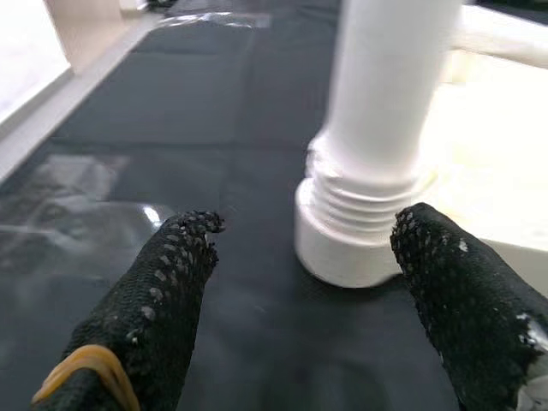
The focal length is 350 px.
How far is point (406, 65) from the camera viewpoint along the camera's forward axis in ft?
0.348

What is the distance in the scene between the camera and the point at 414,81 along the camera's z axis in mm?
110

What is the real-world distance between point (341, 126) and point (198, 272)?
0.076 meters

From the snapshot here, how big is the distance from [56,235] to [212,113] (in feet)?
0.485

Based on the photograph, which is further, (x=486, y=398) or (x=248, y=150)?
(x=248, y=150)

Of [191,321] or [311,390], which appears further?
[311,390]

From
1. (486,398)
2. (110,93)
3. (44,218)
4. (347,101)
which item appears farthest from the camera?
(110,93)

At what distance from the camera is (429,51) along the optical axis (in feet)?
0.343

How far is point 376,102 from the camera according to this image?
4.57 inches

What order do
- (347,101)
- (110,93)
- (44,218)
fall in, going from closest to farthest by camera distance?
(347,101), (44,218), (110,93)

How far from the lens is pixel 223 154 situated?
23.7cm

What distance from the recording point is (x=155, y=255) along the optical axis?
0.072m

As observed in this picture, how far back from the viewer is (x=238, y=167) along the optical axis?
22.7cm

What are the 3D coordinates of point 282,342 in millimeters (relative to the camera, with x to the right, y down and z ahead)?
(4, 56, 138)

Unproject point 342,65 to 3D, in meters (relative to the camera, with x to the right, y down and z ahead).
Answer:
(0.024, -0.047, 0.119)

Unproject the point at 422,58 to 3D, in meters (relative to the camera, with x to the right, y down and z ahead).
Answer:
(0.046, -0.044, 0.105)

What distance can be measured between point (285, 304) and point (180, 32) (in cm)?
40.5

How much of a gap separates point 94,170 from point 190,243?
0.176 metres

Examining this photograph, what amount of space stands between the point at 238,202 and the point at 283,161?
48 millimetres

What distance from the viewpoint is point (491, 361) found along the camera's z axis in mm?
60

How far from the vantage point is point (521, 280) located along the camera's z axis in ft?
0.208

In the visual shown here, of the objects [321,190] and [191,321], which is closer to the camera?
[191,321]

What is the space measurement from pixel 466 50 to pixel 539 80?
60 millimetres
